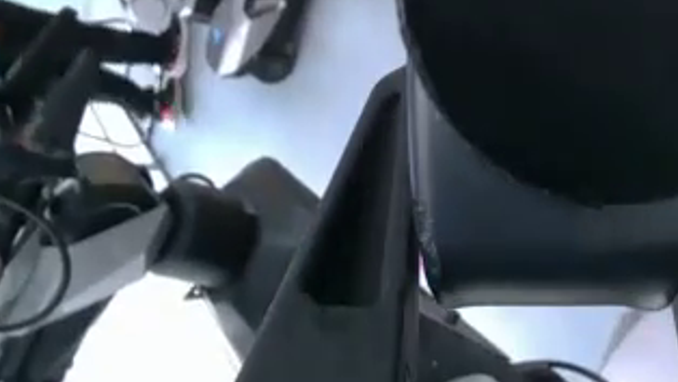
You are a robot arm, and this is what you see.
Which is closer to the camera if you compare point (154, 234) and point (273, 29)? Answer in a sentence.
It looks like point (154, 234) is nearer.
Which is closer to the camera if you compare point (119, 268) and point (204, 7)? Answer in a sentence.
It looks like point (119, 268) is nearer.
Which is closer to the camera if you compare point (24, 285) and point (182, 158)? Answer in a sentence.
It looks like point (24, 285) is nearer.
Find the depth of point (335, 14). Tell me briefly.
Roughly 200 cm from the viewpoint.
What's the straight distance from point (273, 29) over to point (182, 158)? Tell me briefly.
Best guess: 92 cm.
